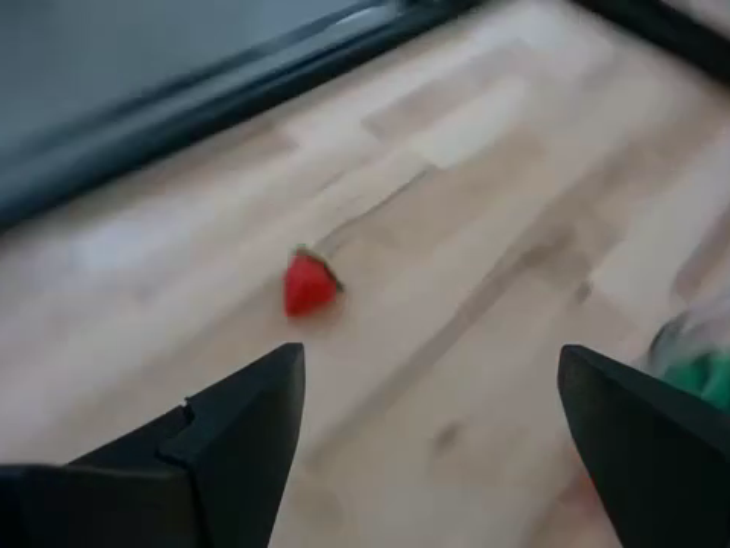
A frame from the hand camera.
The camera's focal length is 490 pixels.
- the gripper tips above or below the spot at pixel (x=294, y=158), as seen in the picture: below
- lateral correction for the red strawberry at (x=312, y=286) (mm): left 57
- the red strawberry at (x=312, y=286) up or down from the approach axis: down
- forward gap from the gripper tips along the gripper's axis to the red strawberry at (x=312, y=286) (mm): 184
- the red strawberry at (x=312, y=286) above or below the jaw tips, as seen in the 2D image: above
